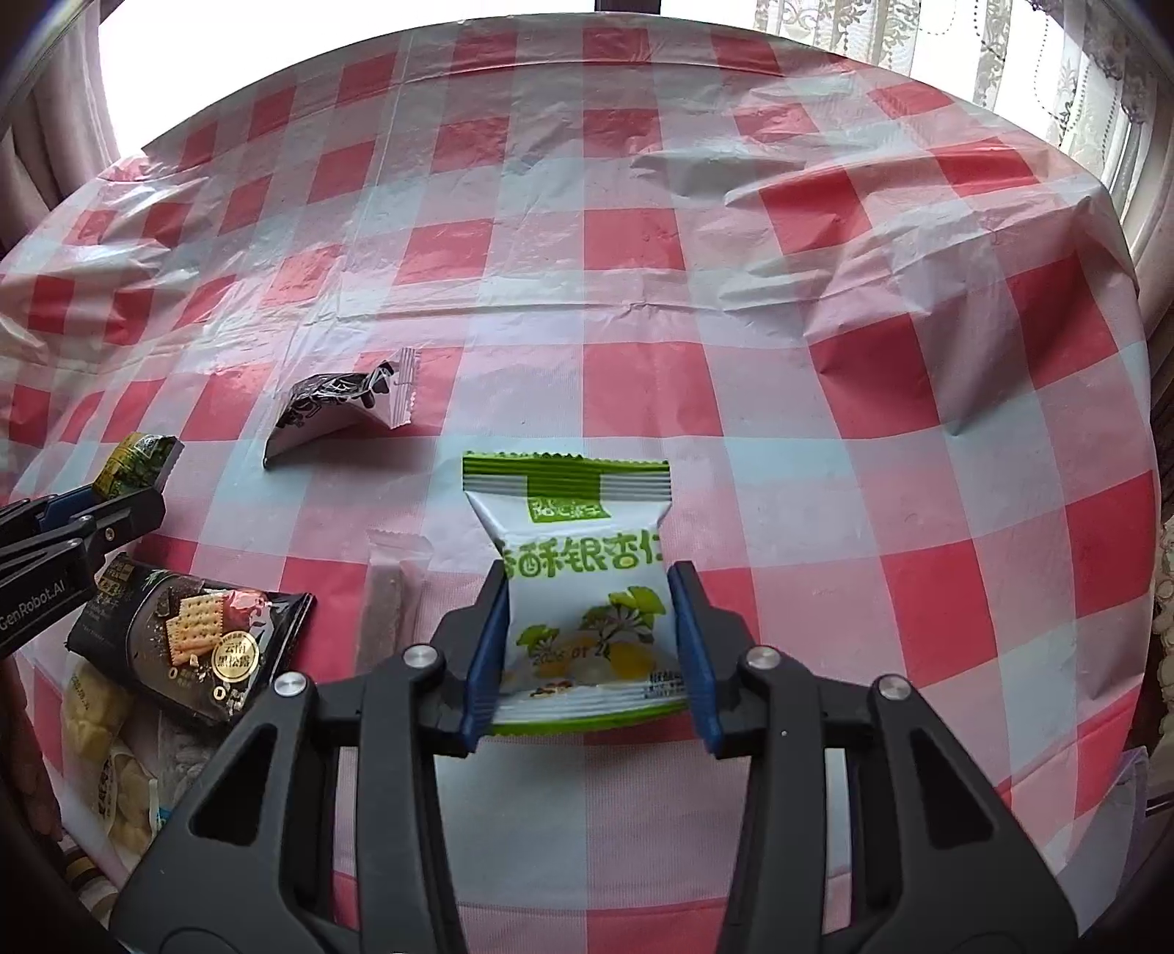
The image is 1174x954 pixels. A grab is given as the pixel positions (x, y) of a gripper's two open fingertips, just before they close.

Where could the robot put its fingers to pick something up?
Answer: [[335, 477], [369, 361]]

